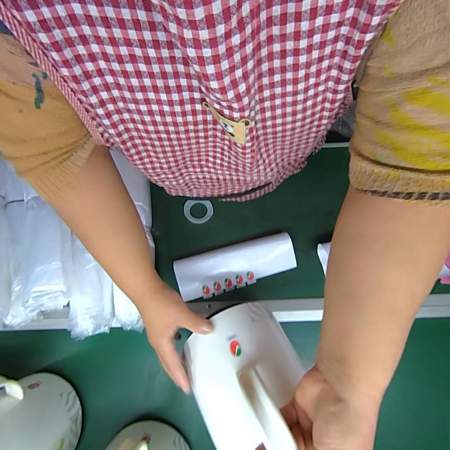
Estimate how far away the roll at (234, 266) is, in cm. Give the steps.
Edge pixels: (177, 283), (294, 251)
Actual size ≈ 23.6 cm
Apparent size = √((294 - 177)² + (283 - 251)²) = 121 px
Focal length ≈ 250 px
Depth = focal length × actual size / apparent size = 250 × 23.6 / 121 = 48.8 cm
